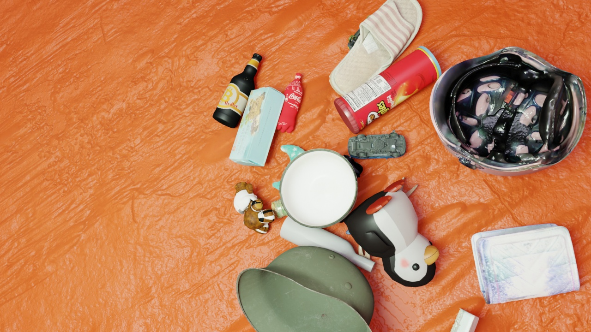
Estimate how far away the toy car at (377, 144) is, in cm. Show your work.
Opposite edges: (347, 148), (406, 143)
Physical size parallel to the image plane ≈ 12.3 cm
Apparent size = √((406 − 347)² + (148 − 143)²) = 59 px
Focal length ≈ 420 px
Distance from the camera = focal length × physical size ÷ apparent size = 420 × 12.3 ÷ 59 = 87.6 cm
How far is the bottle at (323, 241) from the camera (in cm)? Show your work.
Opposite edges: (280, 228), (374, 262)
Physical size parallel to the image plane ≈ 20.0 cm
Apparent size = √((374 − 280)² + (262 − 228)²) = 100 px
Distance from the camera = focal length × physical size ÷ apparent size = 420 × 20.0 ÷ 100 = 84.0 cm
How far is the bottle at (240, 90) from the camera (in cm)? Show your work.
Opposite edges: (257, 53), (223, 124)
Physical size parallel to the image plane ≈ 18.3 cm
Apparent size = √((257 − 223)² + (124 − 53)²) = 79 px
Distance from the camera = focal length × physical size ÷ apparent size = 420 × 18.3 ÷ 79 = 97.3 cm
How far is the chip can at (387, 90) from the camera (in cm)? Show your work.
Opposite edges: (342, 119), (435, 57)
Physical size parallel to the image plane ≈ 23.6 cm
Apparent size = √((435 − 342)² + (119 − 57)²) = 112 px
Distance from the camera = focal length × physical size ÷ apparent size = 420 × 23.6 ÷ 112 = 88.5 cm
